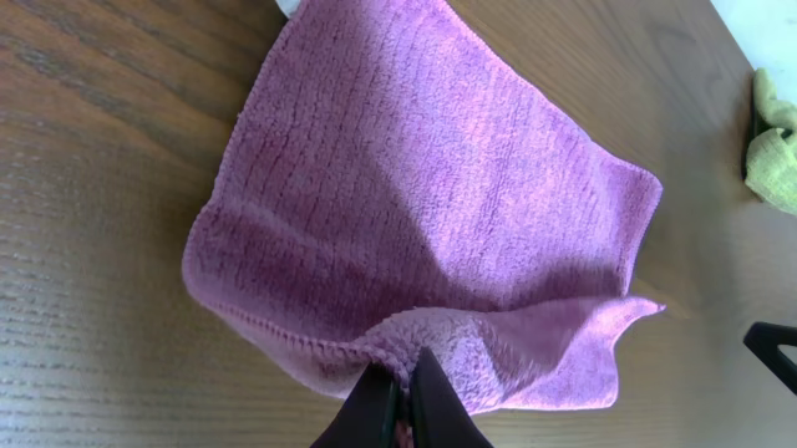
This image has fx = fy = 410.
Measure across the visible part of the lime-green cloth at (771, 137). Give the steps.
Physical size ~ 16.5 cm
Endpoints: (771, 80), (771, 203)
Apparent size = 203 - 80 = 123 px
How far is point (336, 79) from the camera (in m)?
0.183
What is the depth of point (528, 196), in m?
0.261
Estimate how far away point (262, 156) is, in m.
0.165
